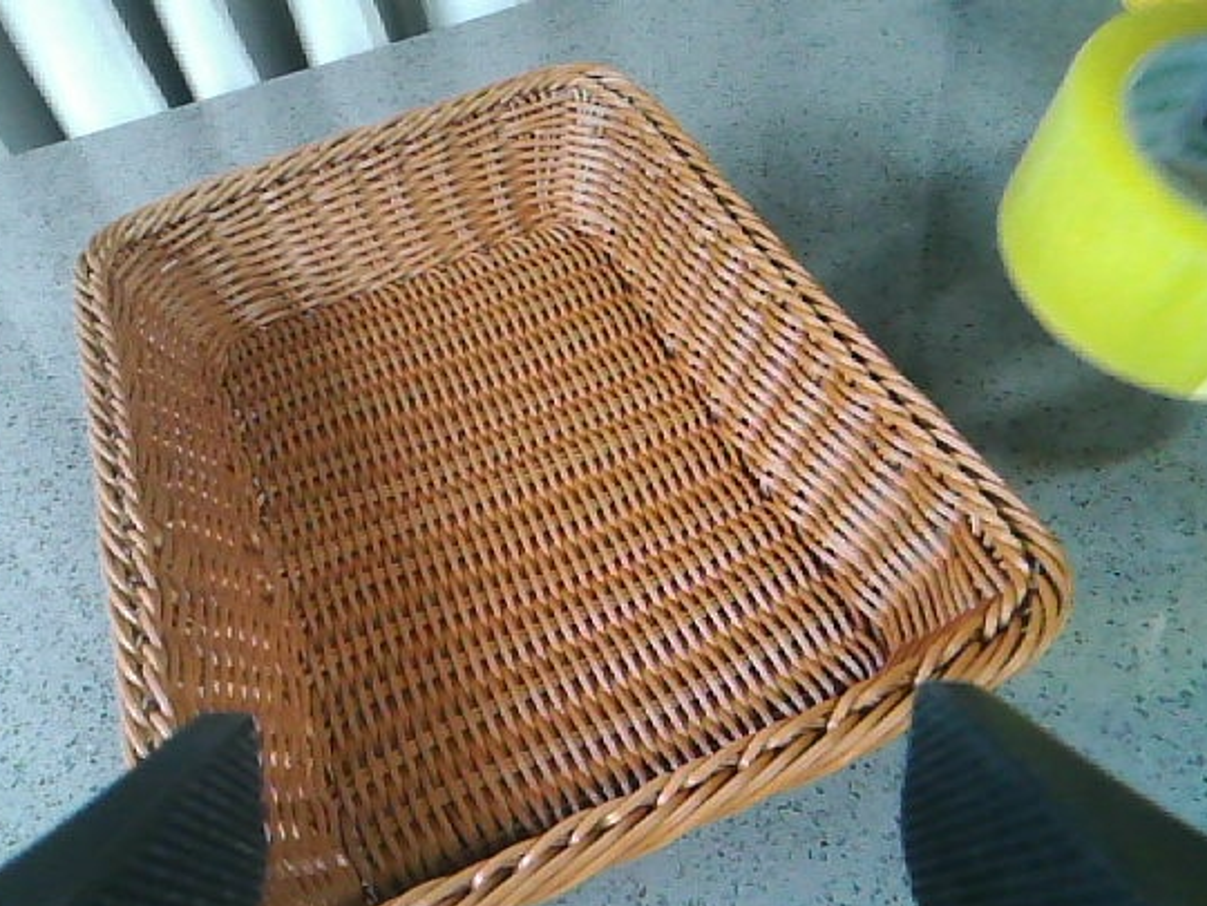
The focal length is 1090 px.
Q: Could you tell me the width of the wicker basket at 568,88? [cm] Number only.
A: 24.0
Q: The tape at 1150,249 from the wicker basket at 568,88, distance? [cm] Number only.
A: 29.0
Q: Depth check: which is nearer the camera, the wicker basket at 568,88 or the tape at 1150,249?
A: tape
